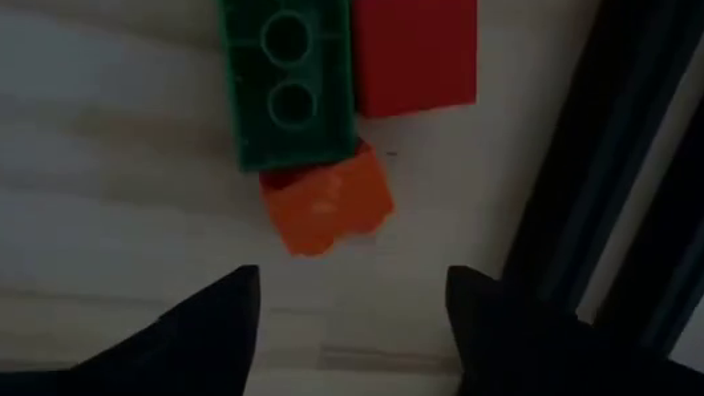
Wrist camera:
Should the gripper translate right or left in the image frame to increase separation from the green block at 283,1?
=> right
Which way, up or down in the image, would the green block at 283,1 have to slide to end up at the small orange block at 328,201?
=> down
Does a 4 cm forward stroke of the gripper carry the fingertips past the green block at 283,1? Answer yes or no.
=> yes
